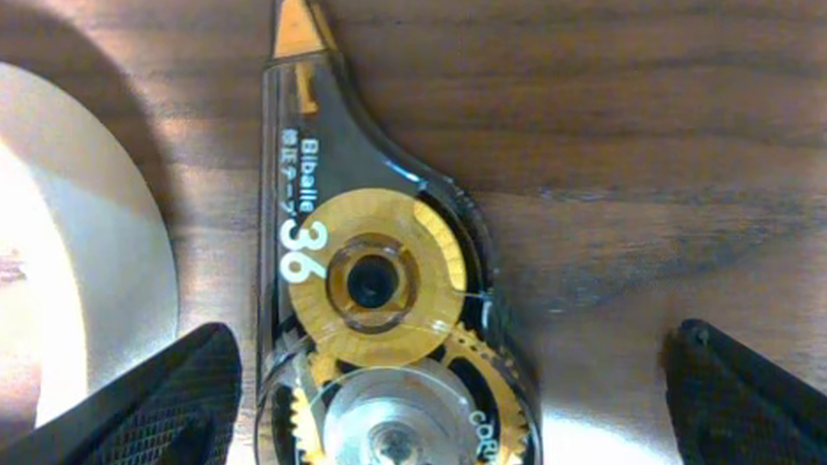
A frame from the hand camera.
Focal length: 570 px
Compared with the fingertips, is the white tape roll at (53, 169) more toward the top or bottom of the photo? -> Top.
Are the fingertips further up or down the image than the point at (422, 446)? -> Up.
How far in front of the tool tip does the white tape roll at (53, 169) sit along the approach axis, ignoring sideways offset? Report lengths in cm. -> 0.6 centimetres.
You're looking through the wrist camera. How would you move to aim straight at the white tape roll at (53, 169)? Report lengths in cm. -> 6.0 centimetres left, then 3.4 centimetres up.
